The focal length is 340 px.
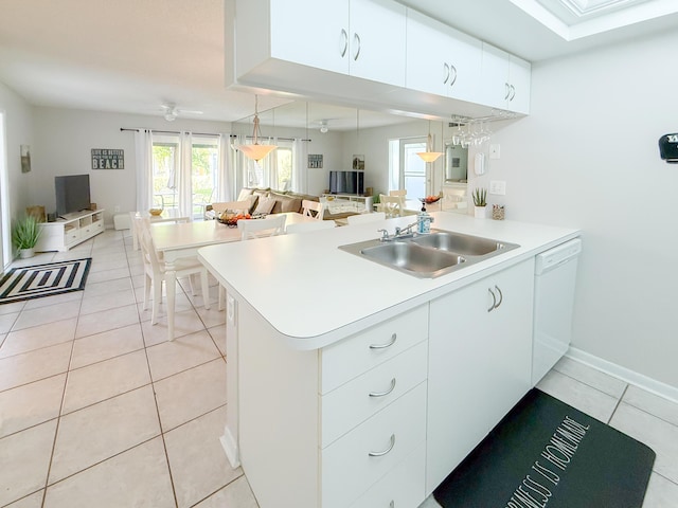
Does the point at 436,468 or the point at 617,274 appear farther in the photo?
the point at 617,274

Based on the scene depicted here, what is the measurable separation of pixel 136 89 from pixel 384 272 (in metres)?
5.17

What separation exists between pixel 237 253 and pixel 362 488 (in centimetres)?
109

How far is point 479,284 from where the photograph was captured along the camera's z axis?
1417 millimetres

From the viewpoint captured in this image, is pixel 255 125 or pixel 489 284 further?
pixel 255 125

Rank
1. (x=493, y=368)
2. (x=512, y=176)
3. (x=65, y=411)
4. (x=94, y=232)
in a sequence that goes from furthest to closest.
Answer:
1. (x=94, y=232)
2. (x=512, y=176)
3. (x=65, y=411)
4. (x=493, y=368)

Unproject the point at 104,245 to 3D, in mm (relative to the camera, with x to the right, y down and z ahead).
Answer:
(-3932, -151, 5770)

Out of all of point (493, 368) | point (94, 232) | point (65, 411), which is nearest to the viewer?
point (493, 368)

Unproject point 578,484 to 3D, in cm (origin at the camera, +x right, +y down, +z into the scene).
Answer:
(102, 98, 146)

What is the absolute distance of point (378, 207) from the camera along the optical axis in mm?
3578

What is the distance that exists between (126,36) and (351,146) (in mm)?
2356

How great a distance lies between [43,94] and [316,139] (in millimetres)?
4195

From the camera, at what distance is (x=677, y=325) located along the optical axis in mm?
1969

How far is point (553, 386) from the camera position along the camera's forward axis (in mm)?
2115

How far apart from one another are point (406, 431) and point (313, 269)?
68cm

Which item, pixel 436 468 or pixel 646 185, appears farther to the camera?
pixel 646 185

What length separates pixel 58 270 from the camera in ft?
14.2

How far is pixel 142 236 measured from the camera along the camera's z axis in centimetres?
290

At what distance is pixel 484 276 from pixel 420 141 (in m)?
1.93

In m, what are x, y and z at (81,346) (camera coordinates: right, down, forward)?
(-1.89, 0.68, 2.52)

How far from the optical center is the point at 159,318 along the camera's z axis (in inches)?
119

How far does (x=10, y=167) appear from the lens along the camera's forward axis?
465 centimetres

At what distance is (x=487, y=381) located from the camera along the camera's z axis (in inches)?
60.7
